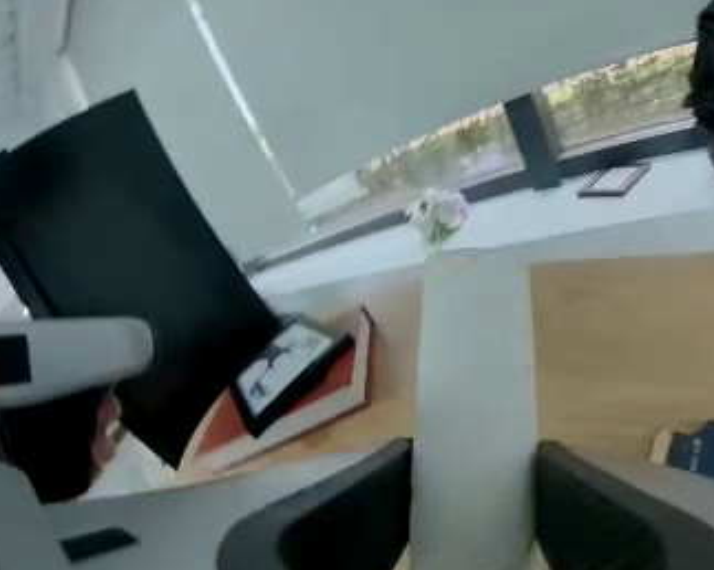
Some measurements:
Operator: In terms of depth, which comes first from the camera: the surface at (202,155) or the surface at (613,104)? Use a full sentence.
Robot: Checking the surface at (202,155) against the surface at (613,104), the one with less depth is the surface at (613,104).
Operator: Find the distance between the surface at (228,321) and the camera. A rough figure will do. Use a full sentence.
Robot: In this image, the depth of the surface at (228,321) is roughly 77 cm.
Operator: In this picture, how far from the camera is the surface at (555,124)? A rough figure will do. Use a full sentence.
Robot: The surface at (555,124) is at a depth of 68 cm.
Operator: How far is it from the surface at (613,104) over to the surface at (253,87)? A rough figure will do. Use a full sentence.
Robot: distance from the surface at (613,104) to the surface at (253,87) is roughly 105 cm
Operator: Which has more distance from the camera: the surface at (206,447) or the surface at (496,149)? Use a full sentence.
Robot: Seen from the camera, of the surface at (496,149) and the surface at (206,447) the further one is the surface at (496,149).
Operator: Say whether the surface at (253,87) is located less than 40 cm from the camera that shot this.
Robot: no
Operator: I need the actual distance from the surface at (202,155) to the surface at (228,321), not the on-screen one. A rough figure will do. Use a full sentence.
Robot: A string stretched from the surface at (202,155) to the surface at (228,321) would measure 98 cm.
